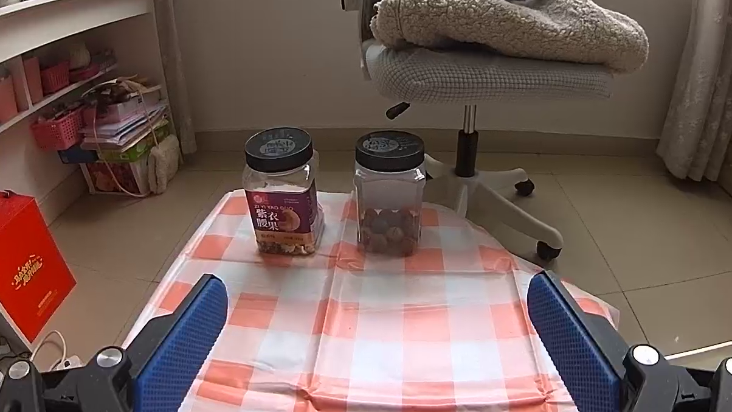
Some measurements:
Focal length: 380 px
In the real world, how long is the labelled nut jar at x=282, y=157? I need it in centimeters.
I make the labelled nut jar at x=282, y=157 about 18.8 cm.
